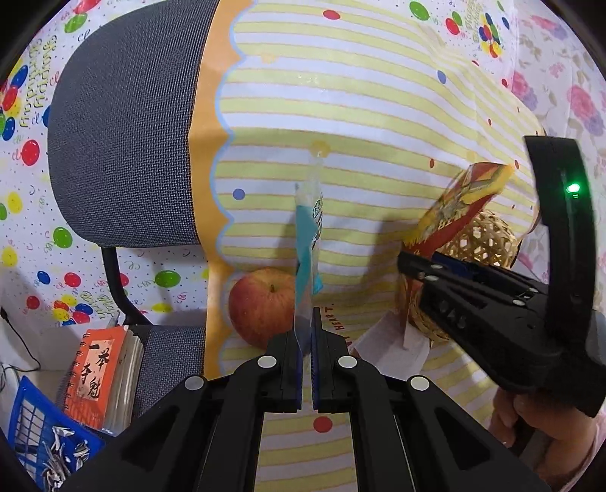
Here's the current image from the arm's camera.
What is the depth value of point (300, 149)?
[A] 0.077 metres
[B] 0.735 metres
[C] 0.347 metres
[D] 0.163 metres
[D] 0.163 metres
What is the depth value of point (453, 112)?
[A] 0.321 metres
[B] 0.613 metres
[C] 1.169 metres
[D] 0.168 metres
[D] 0.168 metres
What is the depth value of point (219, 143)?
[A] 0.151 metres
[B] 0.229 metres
[A] 0.151 metres
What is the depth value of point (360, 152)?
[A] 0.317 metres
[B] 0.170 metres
[B] 0.170 metres
